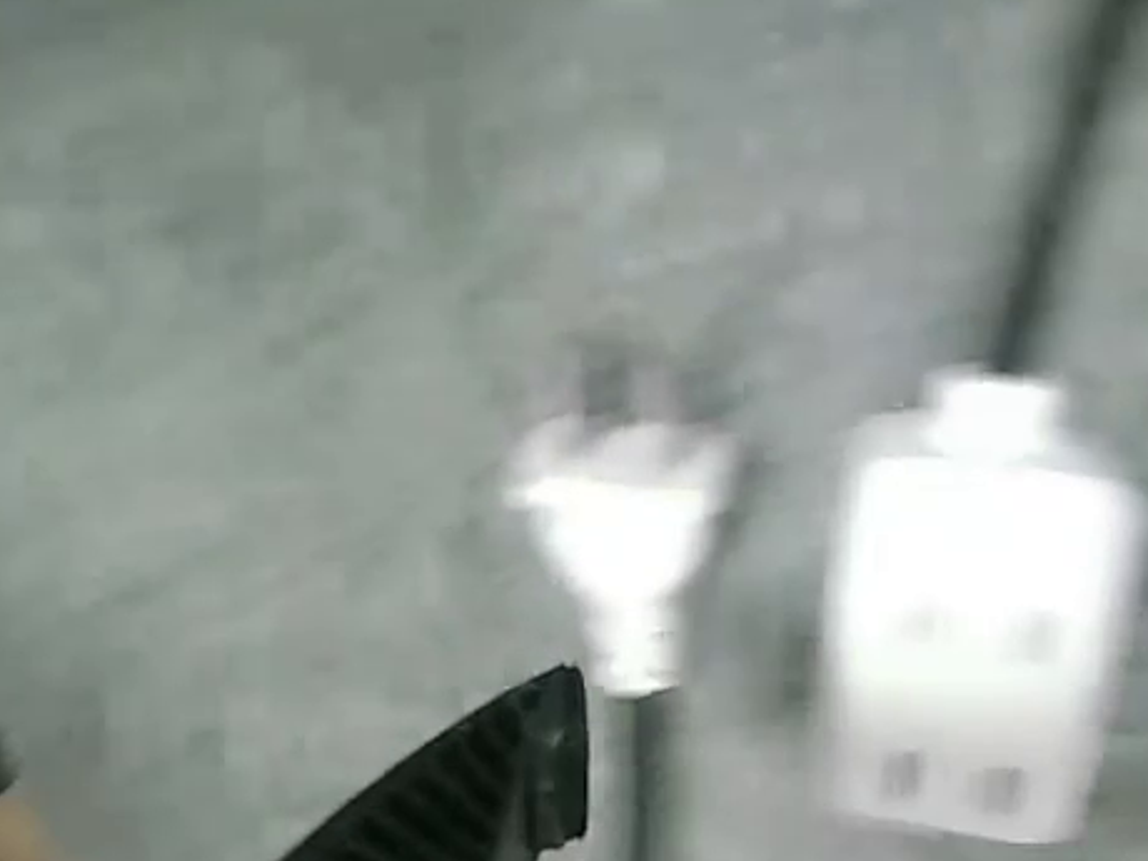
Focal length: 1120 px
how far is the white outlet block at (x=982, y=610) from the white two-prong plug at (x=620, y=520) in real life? 4.8 centimeters.
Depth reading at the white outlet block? 14.4 centimeters.
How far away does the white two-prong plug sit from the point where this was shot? 14.5 centimeters.
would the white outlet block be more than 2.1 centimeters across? Yes.
